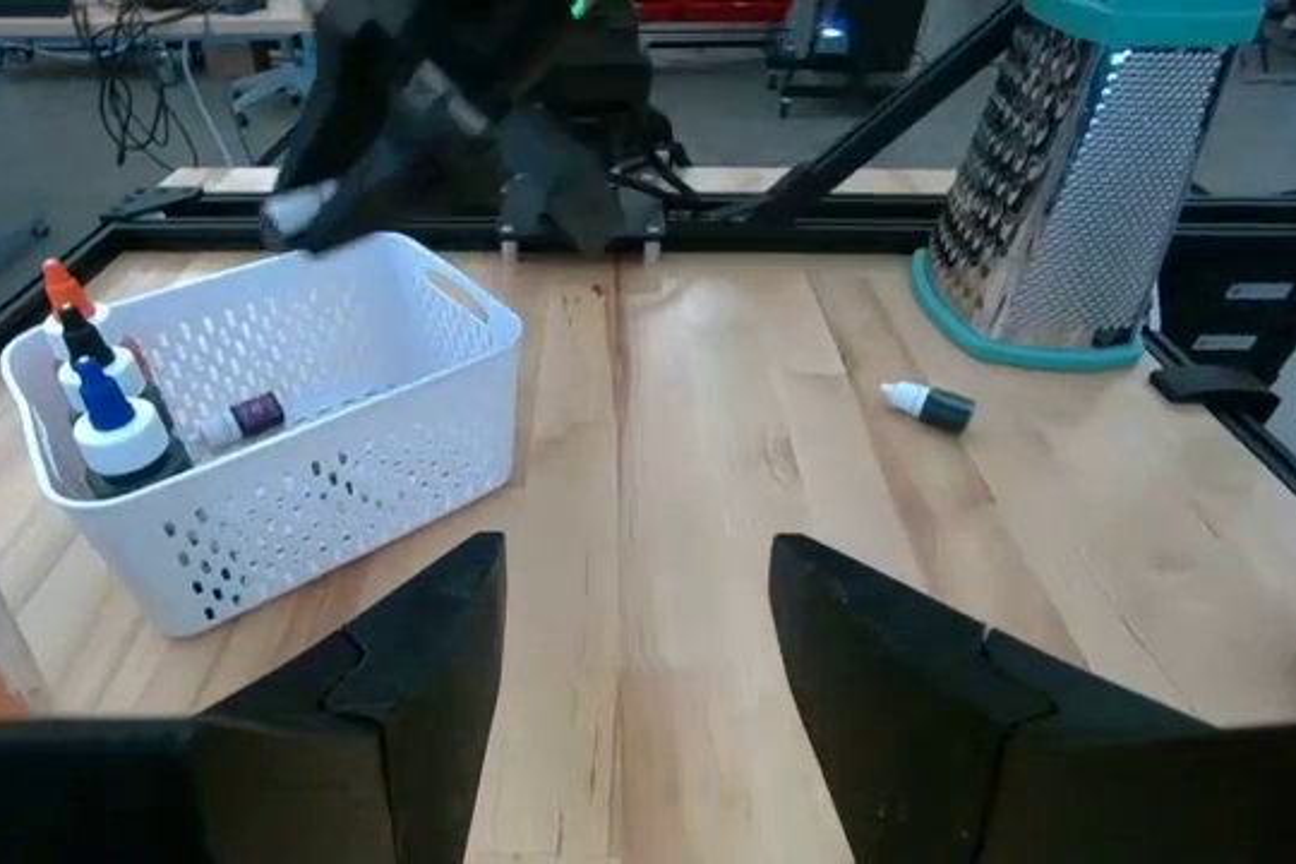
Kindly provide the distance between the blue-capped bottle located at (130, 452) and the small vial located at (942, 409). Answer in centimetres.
About 38.0 cm.
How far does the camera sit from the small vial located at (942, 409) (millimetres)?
About 414 mm.
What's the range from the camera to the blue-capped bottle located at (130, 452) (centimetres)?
About 26.6 cm.
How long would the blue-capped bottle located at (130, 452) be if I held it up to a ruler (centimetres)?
About 3.9 cm.
